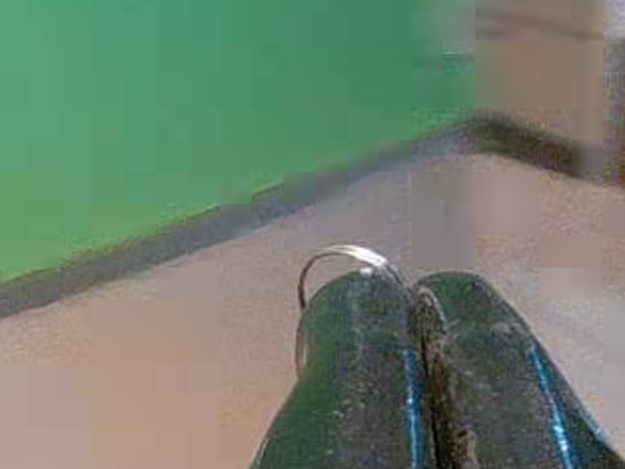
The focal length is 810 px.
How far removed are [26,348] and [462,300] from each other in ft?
1.583

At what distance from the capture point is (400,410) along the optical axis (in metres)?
0.066

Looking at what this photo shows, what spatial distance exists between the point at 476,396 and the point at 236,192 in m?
0.485

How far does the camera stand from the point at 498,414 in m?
0.065

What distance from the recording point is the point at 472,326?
0.250 feet

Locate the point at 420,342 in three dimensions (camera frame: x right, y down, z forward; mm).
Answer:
(11, 11, 79)

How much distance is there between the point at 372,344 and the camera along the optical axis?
7.4cm

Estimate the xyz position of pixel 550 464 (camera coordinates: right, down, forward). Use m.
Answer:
(0.018, 0.017, 0.060)

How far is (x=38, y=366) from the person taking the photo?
0.528 metres

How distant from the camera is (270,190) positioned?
1.833 feet

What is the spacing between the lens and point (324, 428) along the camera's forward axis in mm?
64

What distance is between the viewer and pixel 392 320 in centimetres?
7.9

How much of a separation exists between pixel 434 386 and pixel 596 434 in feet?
0.048
